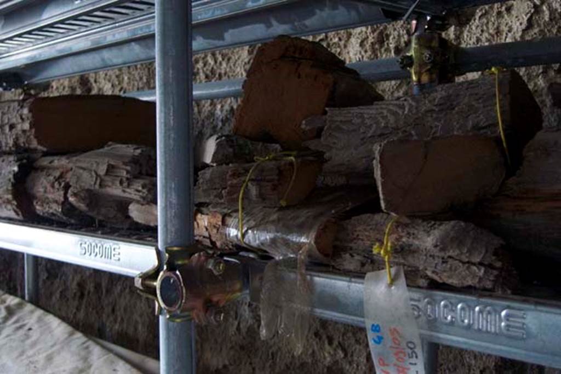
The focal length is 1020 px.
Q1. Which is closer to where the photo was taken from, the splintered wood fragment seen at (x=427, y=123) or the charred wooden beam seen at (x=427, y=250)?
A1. charred wooden beam

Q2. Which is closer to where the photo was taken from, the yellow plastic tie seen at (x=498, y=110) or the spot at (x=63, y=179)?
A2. yellow plastic tie seen at (x=498, y=110)

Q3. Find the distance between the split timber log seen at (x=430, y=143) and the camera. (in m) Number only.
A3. 1.30

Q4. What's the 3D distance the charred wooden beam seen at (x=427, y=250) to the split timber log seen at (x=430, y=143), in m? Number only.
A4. 0.15

